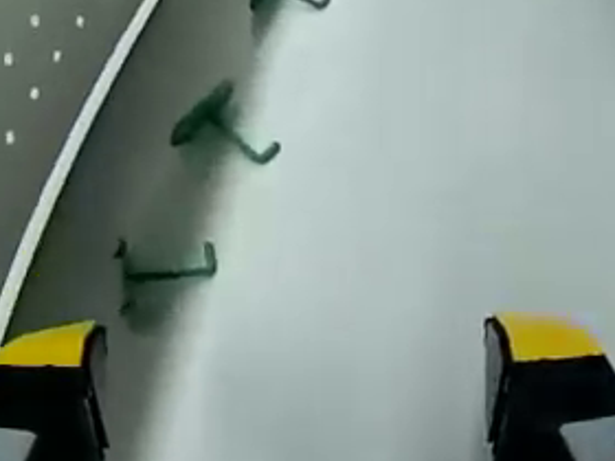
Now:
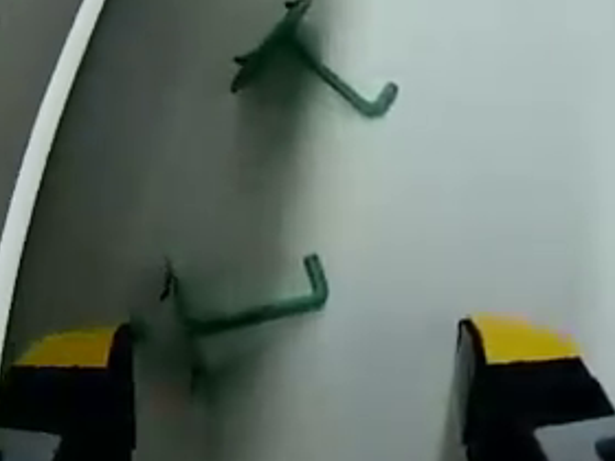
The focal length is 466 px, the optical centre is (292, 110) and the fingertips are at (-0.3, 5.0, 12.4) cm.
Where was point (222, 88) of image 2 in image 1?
[169, 145]
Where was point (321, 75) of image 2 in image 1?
[231, 139]
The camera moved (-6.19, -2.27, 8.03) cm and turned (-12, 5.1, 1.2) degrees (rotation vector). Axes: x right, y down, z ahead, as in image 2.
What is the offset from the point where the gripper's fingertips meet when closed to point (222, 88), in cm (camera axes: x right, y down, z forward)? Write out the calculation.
Same point in image 1: (169, 145)
Lens distortion: small
Without the rotation = (169, 145) rotated by (12, -5.1, -1.2) degrees = (122, 50)
Disparity in x = 122 − 222 = -100 px
Pixels from centre = 122 − 292 = -170 px
Depth = (focal length × move right − pixels from centre × move ahead) / disparity = (466 × (-6.19) − (-170) × 8.03) / (-100) = (-2884.54 − (-1365.1)) / (-100) = -1519.44 / (-100) = 15.2 cm
Right of the camera = (x − centre x) × depth / focal length = (222 − 292) × 15.2 / 466 = -2.3 cm
Down from the camera = (y − centre y) × depth / focal length = (88 − 110) × 15.2 / 466 = -0.7 cm
From the fingertips = (right, down, depth) − fingertips = (-2.3, -0.7, 15.2) − (-0.3, 5.0, 12.4) = (-2.0, -5.7, 2.8) cm
Would the fingertips close on that exact spot? no
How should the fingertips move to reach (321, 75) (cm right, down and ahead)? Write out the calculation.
Same point in image 1: (231, 139)
Lens distortion: small
Without the rotation = (231, 139) rotated by (12, -5.1, -1.2) degrees = (187, 42)
Disparity in x = 187 − 321 = -134 px
Pixels from centre = 187 − 292 = -105 px
Depth = (focal length × move right − pixels from centre × move ahead) / disparity = (466 × (-6.19) − (-105) × 8.03) / (-134) = (-2884.54 − (-843.15)) / (-134) = -2041.39 / (-134) = 15.2 cm
Right of the camera = (x − centre x) × depth / focal length = (321 − 292) × 15.2 / 466 = 0.9 cm
Down from the camera = (y − centre y) × depth / focal length = (75 − 110) × 15.2 / 466 = -1.1 cm
From the fingertips = (right, down, depth) − fingertips = (0.9, -1.1, 15.2) − (-0.3, 5.0, 12.4) = (1.2, -6.1, 2.8) cm
Would the fingertips close on that exact spot? no
